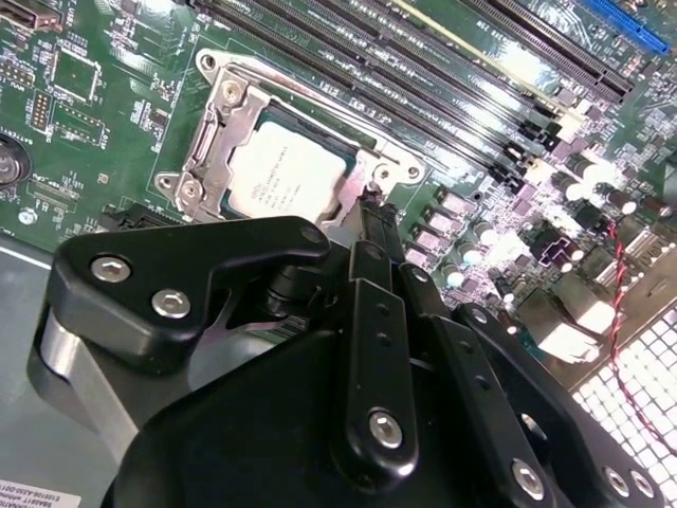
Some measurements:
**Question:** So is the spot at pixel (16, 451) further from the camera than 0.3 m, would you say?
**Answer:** Nope.

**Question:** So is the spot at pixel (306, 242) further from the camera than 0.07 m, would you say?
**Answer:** Yep.

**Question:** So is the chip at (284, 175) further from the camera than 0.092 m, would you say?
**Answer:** Yep.

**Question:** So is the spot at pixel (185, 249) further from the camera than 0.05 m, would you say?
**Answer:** Yep.

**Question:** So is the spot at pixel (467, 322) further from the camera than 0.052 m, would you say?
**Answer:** Yep.

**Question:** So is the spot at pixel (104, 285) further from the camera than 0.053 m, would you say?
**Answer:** Yep.

